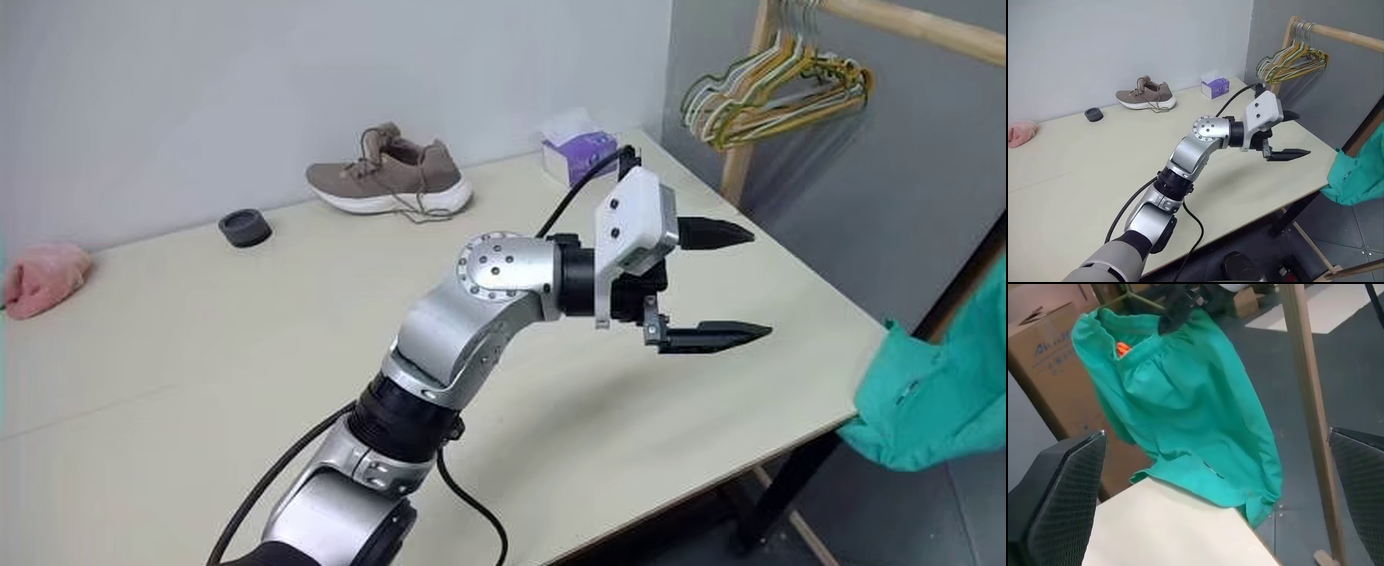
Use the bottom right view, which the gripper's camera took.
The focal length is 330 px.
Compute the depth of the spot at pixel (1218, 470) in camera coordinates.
~17.0in
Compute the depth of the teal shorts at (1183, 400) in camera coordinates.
~17.7in
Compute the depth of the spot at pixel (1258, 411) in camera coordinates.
~15.4in
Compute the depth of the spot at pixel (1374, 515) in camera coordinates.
~3.3in
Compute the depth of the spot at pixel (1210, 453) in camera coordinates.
~17.9in
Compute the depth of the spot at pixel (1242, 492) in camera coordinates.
~15.7in
